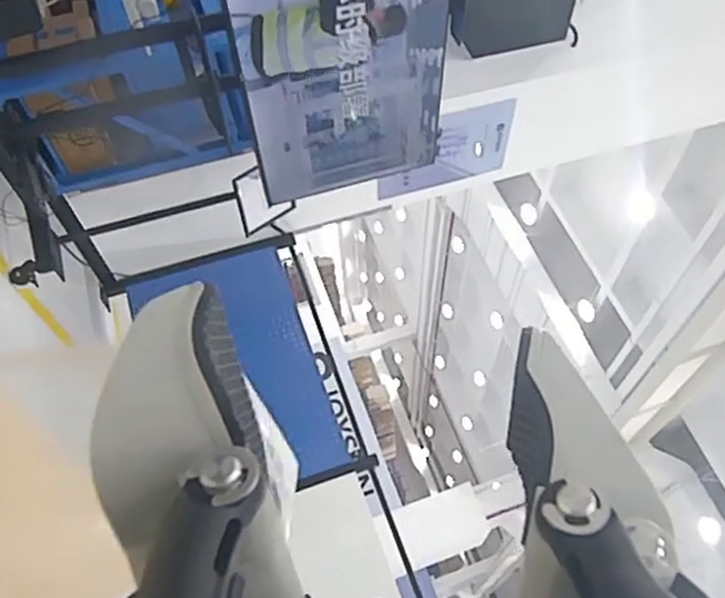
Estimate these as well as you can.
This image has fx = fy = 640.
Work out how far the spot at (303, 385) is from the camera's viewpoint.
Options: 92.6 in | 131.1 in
131.1 in
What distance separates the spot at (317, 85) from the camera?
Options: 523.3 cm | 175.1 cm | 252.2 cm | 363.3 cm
252.2 cm
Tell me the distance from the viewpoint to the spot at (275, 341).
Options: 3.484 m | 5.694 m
3.484 m
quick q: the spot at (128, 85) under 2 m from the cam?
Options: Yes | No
No
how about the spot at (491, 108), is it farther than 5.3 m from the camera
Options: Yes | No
No
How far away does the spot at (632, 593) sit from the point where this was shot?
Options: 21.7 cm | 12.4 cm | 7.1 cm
7.1 cm
